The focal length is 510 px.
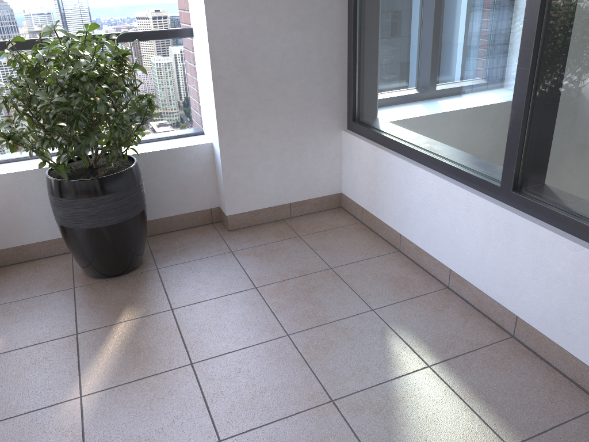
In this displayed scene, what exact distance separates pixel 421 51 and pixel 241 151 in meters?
1.09

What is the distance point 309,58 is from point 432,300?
4.73ft

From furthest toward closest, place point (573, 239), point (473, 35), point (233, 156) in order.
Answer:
point (233, 156), point (473, 35), point (573, 239)

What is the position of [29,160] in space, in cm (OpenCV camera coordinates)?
(-141, -32, 272)

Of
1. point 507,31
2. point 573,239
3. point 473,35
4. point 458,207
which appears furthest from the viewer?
point 458,207

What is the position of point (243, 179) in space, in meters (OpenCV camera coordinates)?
(-0.29, -0.23, 2.90)

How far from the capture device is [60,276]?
2592mm

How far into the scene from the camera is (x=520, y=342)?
6.54 ft

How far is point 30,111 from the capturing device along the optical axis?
2.14m

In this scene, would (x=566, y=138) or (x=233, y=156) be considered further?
(x=233, y=156)

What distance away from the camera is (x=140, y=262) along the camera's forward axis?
2646 mm

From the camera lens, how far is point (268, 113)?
281 cm

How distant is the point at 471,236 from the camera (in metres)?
2.14

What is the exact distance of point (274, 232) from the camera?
9.70 feet

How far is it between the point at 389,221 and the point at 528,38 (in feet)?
4.02

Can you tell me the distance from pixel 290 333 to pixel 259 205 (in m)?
1.08

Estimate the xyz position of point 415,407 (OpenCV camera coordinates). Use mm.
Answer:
(405, 625, 1713)

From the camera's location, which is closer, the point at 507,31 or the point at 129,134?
the point at 507,31

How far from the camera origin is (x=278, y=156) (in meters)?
2.93

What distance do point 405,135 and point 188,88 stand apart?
50.0 inches

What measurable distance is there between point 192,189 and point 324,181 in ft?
2.59

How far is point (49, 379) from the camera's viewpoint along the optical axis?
6.25ft

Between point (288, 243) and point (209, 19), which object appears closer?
point (209, 19)
